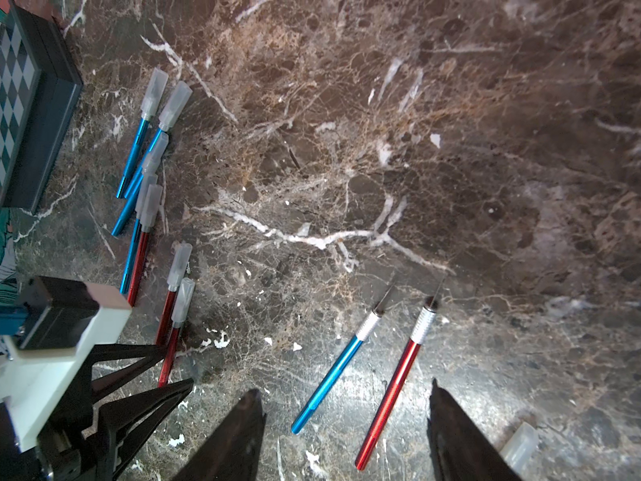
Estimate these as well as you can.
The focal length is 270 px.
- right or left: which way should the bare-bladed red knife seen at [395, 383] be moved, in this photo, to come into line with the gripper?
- left
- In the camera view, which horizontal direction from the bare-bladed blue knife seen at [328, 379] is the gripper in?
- right
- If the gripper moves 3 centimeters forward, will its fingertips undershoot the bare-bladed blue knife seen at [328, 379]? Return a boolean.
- true
